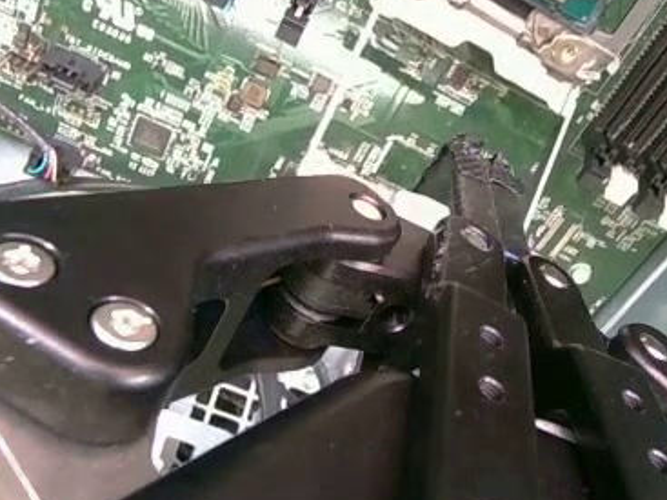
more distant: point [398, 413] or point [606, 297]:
point [606, 297]
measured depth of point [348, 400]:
7.9 centimetres
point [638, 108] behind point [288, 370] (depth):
9.3 centimetres
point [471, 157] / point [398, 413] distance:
9.1 centimetres
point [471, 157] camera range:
15.9 centimetres
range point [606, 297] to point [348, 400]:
19.2 centimetres
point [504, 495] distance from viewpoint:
6.7 centimetres
